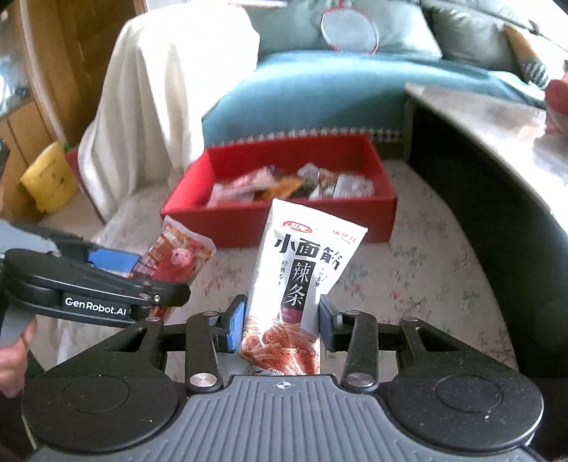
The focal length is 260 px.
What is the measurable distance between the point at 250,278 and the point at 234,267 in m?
0.030

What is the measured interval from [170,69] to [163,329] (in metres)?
0.434

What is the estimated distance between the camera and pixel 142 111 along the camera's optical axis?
15.26 inches

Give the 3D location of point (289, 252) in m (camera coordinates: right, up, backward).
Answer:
(0.003, -0.007, -0.145)

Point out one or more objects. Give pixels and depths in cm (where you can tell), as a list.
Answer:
- yellow bag (50, 178)
- white pack (305, 270): 13.9 cm

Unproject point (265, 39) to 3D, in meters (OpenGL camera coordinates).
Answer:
(-0.063, 0.685, -0.714)

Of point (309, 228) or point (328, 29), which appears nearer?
point (309, 228)

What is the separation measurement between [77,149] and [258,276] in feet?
2.017

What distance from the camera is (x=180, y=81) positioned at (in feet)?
1.161

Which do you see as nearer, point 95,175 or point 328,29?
point 95,175

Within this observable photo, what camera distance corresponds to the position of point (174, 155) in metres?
0.419

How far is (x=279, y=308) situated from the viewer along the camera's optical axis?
0.129 metres

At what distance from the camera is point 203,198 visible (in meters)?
0.424

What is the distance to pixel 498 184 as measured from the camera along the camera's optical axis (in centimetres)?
20.1

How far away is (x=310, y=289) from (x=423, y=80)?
479mm

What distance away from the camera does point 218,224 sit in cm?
31.2

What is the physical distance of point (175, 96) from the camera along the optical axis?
37.2 centimetres

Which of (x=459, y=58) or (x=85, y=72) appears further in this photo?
(x=85, y=72)
